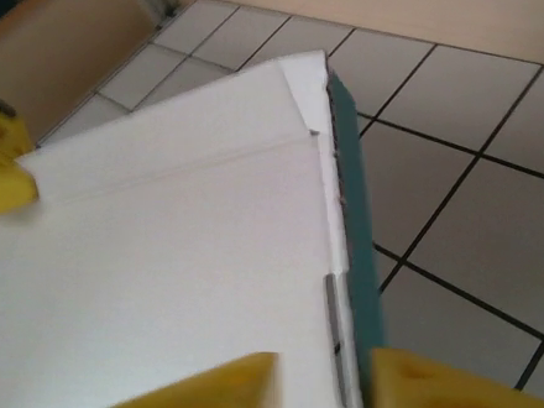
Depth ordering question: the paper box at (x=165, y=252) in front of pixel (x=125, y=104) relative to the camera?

Yes.

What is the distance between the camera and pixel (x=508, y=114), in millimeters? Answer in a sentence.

Pixel (x=508, y=114) sits 357 millimeters from the camera.

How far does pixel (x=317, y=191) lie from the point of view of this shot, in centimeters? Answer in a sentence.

Pixel (x=317, y=191) lies at roughly 16.3 centimeters from the camera.

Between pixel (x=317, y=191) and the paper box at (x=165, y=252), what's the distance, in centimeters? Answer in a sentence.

The distance from pixel (x=317, y=191) to the paper box at (x=165, y=252) is 7.0 centimeters.

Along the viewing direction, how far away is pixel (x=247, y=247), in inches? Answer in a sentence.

From where the picture was taken, pixel (x=247, y=247) is about 6.9 inches away.

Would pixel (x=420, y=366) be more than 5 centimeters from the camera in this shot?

Yes.

